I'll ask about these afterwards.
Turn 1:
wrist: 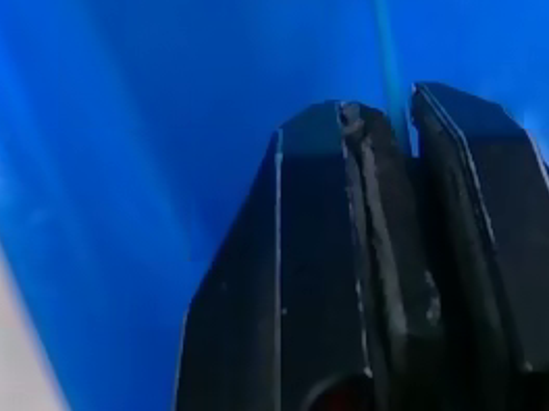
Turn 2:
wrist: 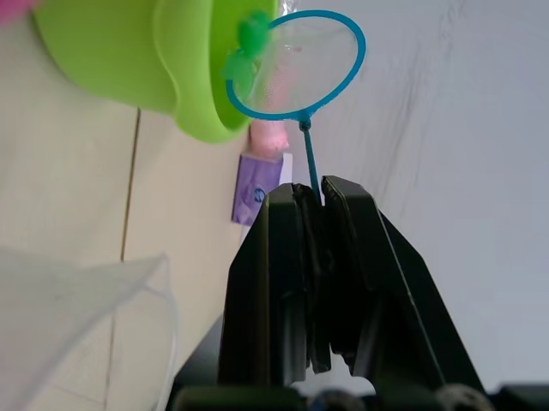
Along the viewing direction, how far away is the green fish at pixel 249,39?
17.4 centimetres
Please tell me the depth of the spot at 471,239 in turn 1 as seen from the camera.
6.5 centimetres
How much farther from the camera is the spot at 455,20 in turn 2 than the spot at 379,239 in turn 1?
47.2 centimetres
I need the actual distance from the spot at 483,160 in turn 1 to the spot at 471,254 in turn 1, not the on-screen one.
1.0 centimetres
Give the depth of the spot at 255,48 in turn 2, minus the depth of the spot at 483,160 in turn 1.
10.6 centimetres
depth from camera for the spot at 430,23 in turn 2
54.7 centimetres
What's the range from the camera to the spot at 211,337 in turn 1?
6.3 centimetres
